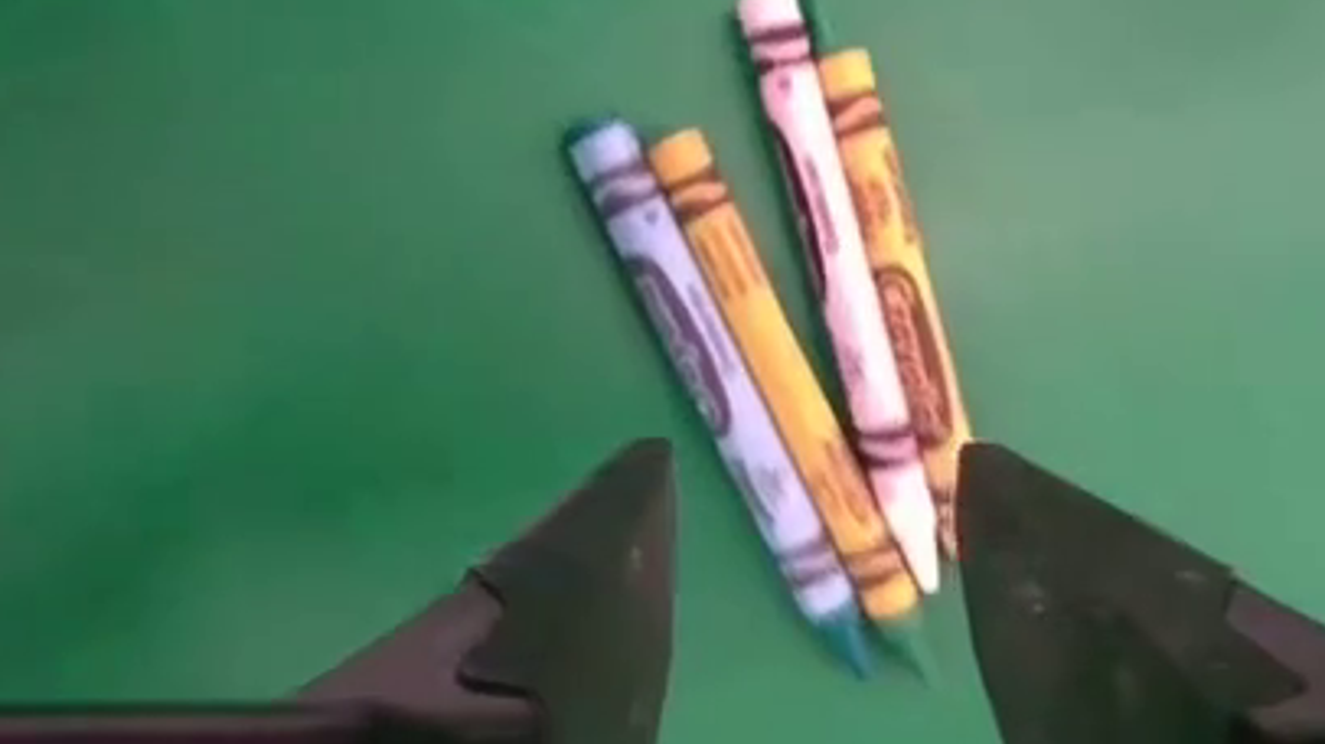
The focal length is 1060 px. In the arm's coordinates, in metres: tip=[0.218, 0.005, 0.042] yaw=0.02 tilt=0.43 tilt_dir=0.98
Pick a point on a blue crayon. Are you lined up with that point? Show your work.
Blue crayon: at (608, 164)
Going straight down, the gripper lands at: (719, 437)
Error right in the picture ~ -0.015 m
Error up in the picture ~ 0.038 m
Picture right, in the arm's axes = (cos(yaw), sin(yaw)) = (cos(0.02), sin(0.02)) = (1.000, 0.020)
Picture up, in the arm's axes = (-sin(yaw), cos(yaw)) = (-0.020, 1.000)
Move = error right * picture right + error up * picture up = -0.015 * (1.000, 0.020) + 0.038 * (-0.020, 1.000) = (-0.016, 0.038) m
Goal = tip + move = (0.218, 0.005) + (-0.016, 0.038) = (0.202, 0.043) m
Length of the move = sqrt((-0.016)**2 + 0.038**2) = 0.041 m
Lined up (within 0.02 m)? 0.041 >= 0.02, so no
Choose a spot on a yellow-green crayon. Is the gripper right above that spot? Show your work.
Yellow-green crayon: at (683, 161)
Going straight down, the gripper lands at: (719, 437)
Error right in the picture ~ -0.005 m
Error up in the picture ~ 0.039 m
Picture right, in the arm's axes = (cos(yaw), sin(yaw)) = (cos(0.02), sin(0.02)) = (1.000, 0.020)
Picture up, in the arm's axes = (-sin(yaw), cos(yaw)) = (-0.020, 1.000)
Move = error right * picture right + error up * picture up = -0.005 * (1.000, 0.020) + 0.039 * (-0.020, 1.000) = (-0.006, 0.039) m
Goal = tip + move = (0.218, 0.005) + (-0.006, 0.039) = (0.212, 0.044) m
Length of the move = sqrt((-0.006)**2 + 0.039**2) = 0.039 m
Lined up (within 0.02 m)? 0.039 >= 0.02, so no
